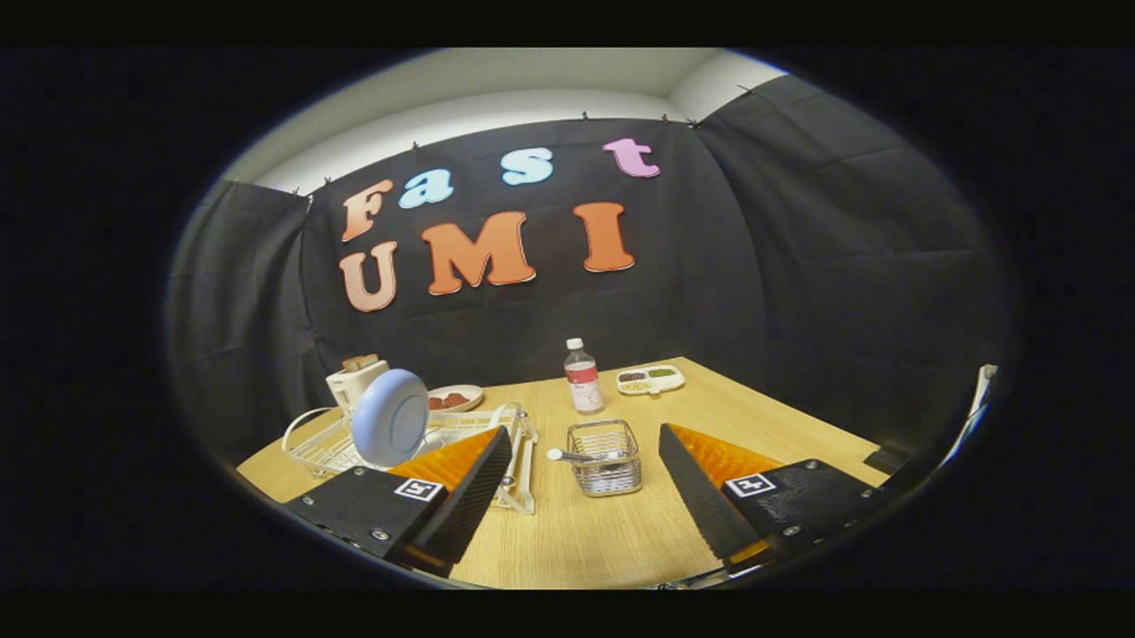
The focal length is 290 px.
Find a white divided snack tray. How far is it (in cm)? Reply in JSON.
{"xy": [649, 379], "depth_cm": 65.5}
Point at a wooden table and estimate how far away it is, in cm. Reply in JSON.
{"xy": [762, 417], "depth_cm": 38.8}
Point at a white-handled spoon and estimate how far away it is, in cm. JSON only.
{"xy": [567, 455], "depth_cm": 27.3}
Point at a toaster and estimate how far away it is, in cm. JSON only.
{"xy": [355, 379], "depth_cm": 58.7}
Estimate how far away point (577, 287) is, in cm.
84.8
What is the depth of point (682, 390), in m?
0.593
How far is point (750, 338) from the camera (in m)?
0.885
